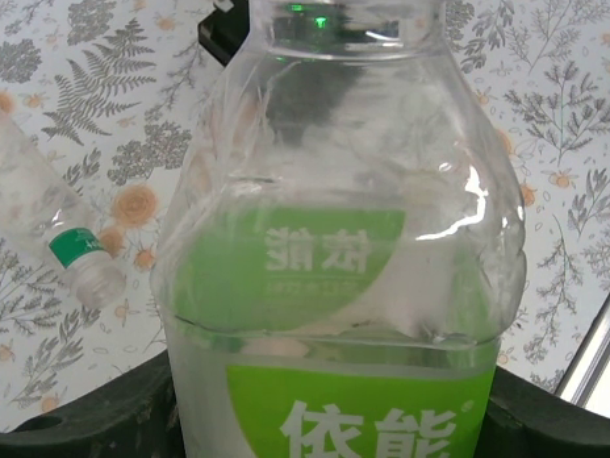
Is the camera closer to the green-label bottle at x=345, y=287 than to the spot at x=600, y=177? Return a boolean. true
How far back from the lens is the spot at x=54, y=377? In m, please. 0.413 m
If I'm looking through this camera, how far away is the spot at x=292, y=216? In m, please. 0.081 m
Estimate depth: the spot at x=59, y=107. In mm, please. 523 mm
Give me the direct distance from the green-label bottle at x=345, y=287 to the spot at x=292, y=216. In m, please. 0.014 m
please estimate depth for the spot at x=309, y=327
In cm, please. 7.8 cm
